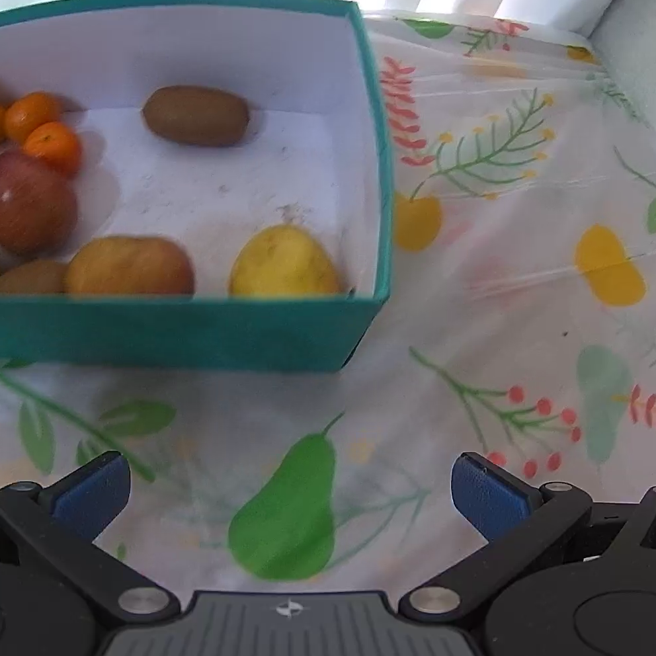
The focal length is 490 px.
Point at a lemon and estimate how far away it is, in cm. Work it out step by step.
Position in the image: (283, 261)
Edge pixels: (234, 262), (330, 259)
Size in the image = sqrt((330 - 234)^2 + (262 - 259)^2) = 96 px
Real size ≈ 5.0 cm
Depth = focal length * real size / size in the image = 490 * 5.0 / 96 = 25.5 cm
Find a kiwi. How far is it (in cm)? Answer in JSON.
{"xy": [184, 115], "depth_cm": 30.0}
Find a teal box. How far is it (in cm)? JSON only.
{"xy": [313, 163], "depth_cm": 33.0}
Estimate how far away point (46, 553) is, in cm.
6.3
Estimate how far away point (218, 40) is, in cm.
27.7
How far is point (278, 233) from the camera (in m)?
0.26
